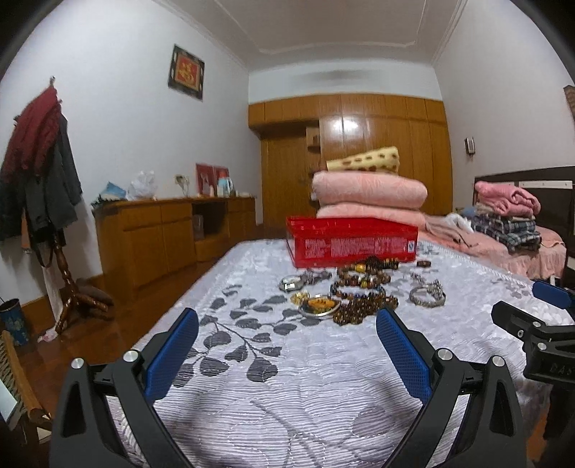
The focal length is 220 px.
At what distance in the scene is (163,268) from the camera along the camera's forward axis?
1563mm

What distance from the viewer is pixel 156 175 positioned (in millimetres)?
1886

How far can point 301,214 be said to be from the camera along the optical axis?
163.27 inches

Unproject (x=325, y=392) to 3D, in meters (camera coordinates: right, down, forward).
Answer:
(0.023, 0.090, 0.113)

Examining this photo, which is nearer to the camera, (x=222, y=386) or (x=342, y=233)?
(x=222, y=386)

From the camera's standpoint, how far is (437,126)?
8.959 feet

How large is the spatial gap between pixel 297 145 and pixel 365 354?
13.998 feet

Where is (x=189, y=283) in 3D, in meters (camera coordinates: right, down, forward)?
(-0.741, 0.287, 1.535)

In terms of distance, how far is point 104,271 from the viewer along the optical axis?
4.443 ft

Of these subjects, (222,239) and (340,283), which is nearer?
(340,283)

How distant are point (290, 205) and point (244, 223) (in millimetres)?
1521

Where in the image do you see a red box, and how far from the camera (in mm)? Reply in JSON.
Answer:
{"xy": [354, 239], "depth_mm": 366}

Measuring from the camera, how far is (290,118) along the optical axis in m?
3.428

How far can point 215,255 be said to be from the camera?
2.177 metres

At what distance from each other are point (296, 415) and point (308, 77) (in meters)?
4.432

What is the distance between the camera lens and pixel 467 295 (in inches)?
8.62

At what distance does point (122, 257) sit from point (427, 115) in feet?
14.774

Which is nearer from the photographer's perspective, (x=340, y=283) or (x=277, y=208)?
(x=340, y=283)
